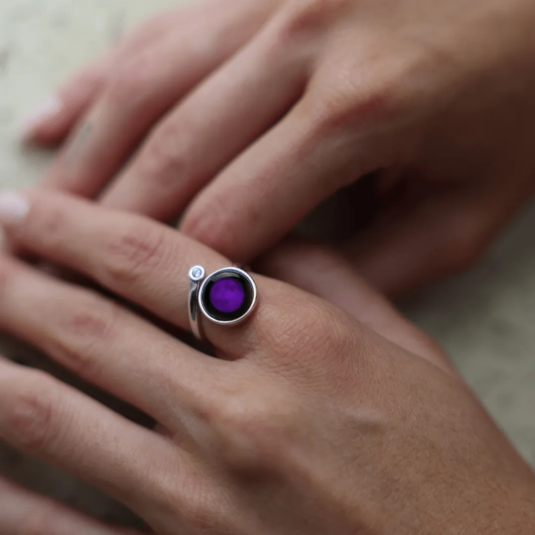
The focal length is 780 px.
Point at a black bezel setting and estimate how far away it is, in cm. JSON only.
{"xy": [236, 313], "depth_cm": 18.0}
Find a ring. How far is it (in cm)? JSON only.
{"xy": [220, 296], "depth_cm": 18.0}
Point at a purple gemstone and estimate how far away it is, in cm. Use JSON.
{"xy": [227, 294], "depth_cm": 18.0}
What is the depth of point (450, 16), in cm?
20.0
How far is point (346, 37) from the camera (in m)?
0.197
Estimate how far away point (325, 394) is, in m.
0.177
